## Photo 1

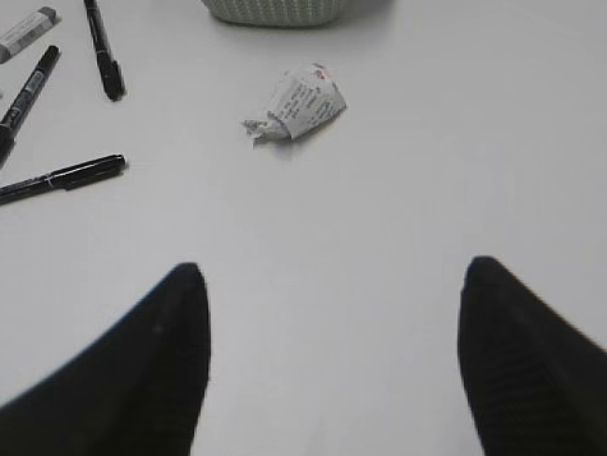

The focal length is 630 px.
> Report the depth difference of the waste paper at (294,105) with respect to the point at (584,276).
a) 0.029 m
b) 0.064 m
b
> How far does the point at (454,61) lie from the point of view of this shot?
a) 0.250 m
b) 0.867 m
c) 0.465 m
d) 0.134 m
c
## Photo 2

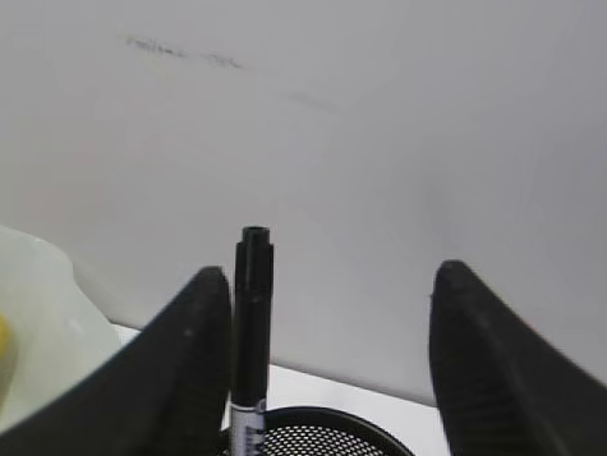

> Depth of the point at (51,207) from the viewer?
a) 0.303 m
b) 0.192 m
a
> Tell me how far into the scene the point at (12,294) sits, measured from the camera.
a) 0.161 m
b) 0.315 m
b
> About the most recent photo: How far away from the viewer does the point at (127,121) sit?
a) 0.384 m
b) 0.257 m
b
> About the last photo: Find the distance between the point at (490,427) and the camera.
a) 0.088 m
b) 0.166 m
a
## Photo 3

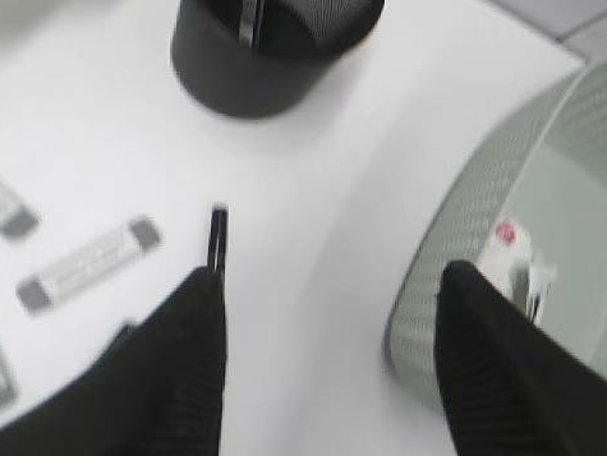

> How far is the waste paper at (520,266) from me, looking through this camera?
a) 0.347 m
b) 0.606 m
a
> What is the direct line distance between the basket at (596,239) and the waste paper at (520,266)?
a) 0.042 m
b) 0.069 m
b
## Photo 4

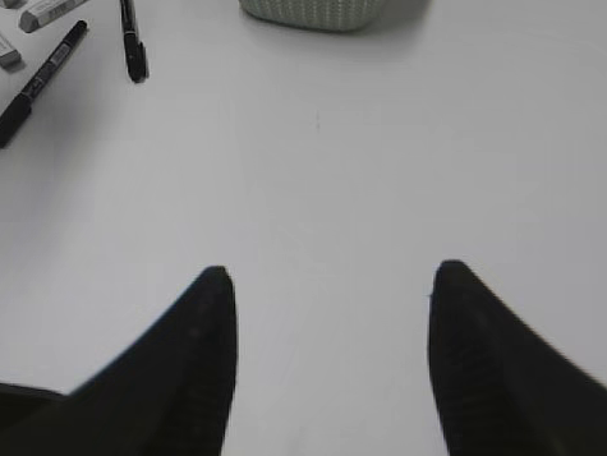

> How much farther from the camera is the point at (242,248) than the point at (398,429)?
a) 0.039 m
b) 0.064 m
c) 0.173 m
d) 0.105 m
b
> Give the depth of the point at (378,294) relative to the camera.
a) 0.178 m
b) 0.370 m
b
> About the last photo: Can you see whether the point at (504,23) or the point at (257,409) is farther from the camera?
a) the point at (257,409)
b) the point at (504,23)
b
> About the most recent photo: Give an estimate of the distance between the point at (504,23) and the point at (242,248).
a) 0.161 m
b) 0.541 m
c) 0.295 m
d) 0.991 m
c
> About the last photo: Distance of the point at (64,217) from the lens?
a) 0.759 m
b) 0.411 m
b
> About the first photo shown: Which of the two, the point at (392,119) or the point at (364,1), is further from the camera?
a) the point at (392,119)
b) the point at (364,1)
b
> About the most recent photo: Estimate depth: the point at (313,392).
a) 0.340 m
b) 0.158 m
a
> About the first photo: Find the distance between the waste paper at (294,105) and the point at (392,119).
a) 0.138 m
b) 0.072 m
b
